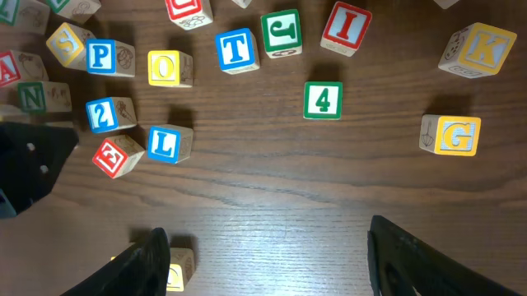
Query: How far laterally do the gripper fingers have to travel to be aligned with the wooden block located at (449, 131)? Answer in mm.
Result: right: 145
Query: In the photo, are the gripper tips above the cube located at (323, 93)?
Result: no
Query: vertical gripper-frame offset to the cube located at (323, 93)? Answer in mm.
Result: up: 21
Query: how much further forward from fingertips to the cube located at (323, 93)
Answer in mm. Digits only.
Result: 143
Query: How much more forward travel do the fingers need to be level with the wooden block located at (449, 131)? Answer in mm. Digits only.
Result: 120
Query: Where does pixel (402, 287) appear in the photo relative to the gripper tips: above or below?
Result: below
